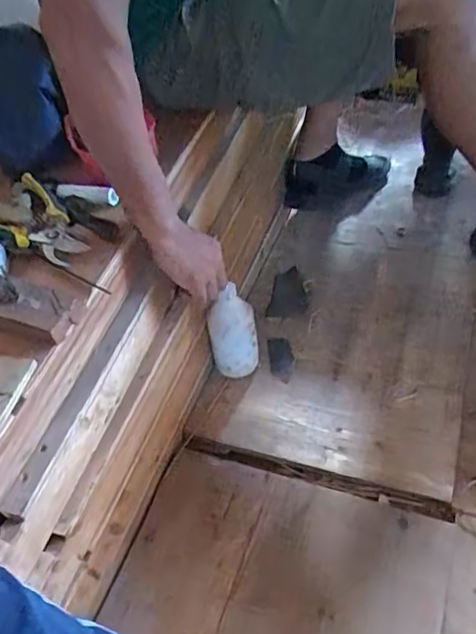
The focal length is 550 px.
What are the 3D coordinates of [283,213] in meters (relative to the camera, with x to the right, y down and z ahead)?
(0.096, -0.216, 1.161)

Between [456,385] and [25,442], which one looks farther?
[456,385]

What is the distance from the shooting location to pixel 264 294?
1.09m

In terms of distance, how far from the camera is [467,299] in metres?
1.00

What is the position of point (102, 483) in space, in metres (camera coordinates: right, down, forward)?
(-0.161, 0.198, 0.648)

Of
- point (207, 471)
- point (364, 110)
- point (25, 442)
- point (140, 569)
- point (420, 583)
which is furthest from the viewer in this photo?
point (364, 110)

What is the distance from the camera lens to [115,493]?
67.9 cm

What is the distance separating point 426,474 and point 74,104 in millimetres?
635

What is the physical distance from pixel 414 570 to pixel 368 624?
8.3 cm

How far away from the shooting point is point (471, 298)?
100.3cm

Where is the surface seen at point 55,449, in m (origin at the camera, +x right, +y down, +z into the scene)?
(-0.197, 0.143, 0.590)

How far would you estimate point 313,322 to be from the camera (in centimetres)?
92.5

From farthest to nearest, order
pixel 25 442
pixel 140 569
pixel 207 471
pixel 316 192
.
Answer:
pixel 316 192
pixel 207 471
pixel 140 569
pixel 25 442

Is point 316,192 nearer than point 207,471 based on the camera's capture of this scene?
No

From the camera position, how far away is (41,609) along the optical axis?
323 millimetres

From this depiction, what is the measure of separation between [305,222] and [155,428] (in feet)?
1.95

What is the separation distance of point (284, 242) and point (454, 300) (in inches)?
13.72

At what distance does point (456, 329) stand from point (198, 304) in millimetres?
471

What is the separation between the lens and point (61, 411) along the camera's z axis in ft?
2.05

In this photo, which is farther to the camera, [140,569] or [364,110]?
[364,110]

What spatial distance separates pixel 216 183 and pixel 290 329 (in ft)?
1.08

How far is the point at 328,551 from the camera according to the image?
68.7cm

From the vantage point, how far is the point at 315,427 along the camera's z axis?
817 mm
